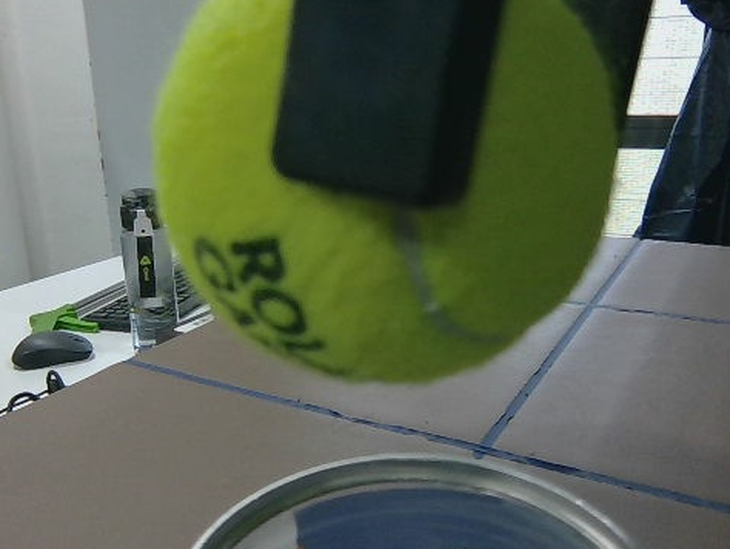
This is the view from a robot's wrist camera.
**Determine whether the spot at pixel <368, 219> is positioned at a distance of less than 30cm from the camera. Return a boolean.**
true

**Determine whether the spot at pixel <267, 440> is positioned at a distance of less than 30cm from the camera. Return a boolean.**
false

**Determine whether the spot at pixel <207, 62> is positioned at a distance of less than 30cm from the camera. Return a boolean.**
true

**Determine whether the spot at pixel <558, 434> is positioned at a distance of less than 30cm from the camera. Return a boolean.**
false

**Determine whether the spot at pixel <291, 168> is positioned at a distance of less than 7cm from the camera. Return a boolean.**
false

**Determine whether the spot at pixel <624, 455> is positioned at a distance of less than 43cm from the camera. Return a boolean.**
false

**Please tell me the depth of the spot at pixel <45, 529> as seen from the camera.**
roughly 47.4cm

